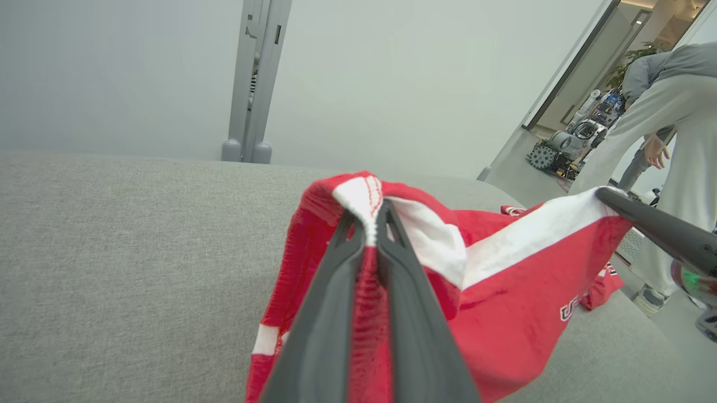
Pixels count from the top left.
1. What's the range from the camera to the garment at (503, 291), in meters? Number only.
0.181
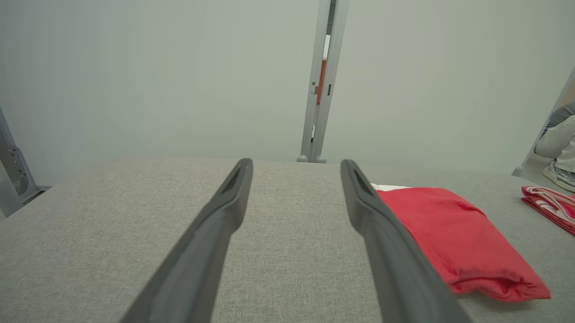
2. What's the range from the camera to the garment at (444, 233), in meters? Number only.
0.244
